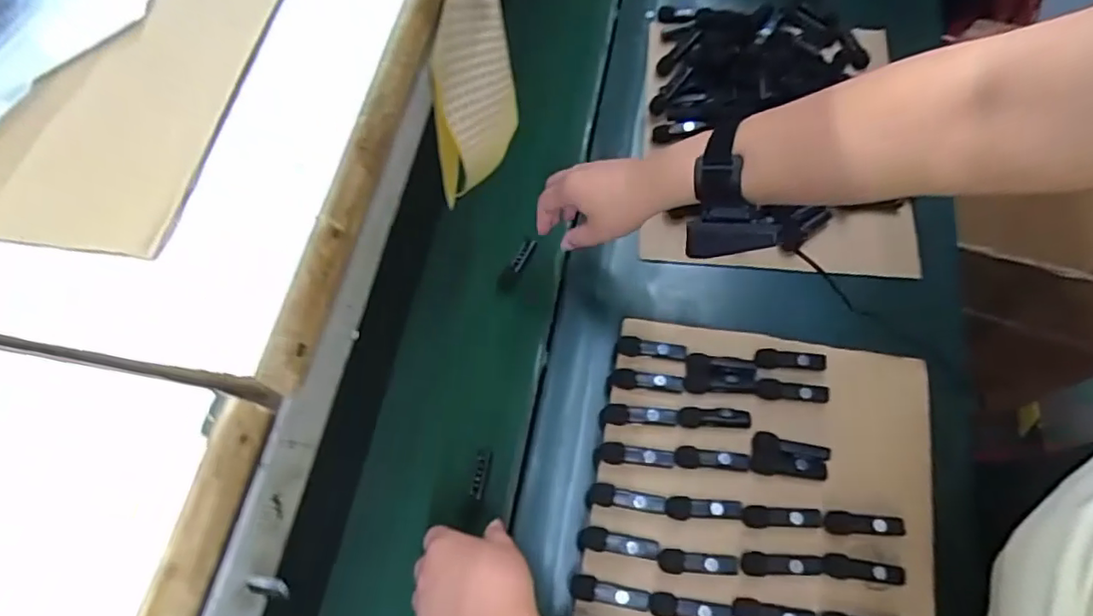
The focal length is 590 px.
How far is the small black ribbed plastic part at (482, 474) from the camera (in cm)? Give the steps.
Opposite edges: (485, 449), (475, 500)
True span ≈ 4.9 cm
Span in pixels = √((485 - 475)² + (500 - 449)²) = 52 px
Depth = focal length × true span / span in pixels = 590 × 4.9 / 52 = 55.6 cm
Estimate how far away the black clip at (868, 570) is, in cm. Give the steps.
Opposite edges: (821, 562), (905, 580)
True span ≈ 7.1 cm
Span in pixels = √((905 - 821)² + (580 - 562)²) = 86 px
Depth = focal length × true span / span in pixels = 590 × 7.1 / 86 = 48.7 cm
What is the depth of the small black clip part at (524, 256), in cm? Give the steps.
Opposite edges: (534, 239), (513, 272)
True span ≈ 4.4 cm
Span in pixels = √((534 - 513)² + (272 - 239)²) = 39 px
Depth = focal length × true span / span in pixels = 590 × 4.4 / 39 = 66.6 cm
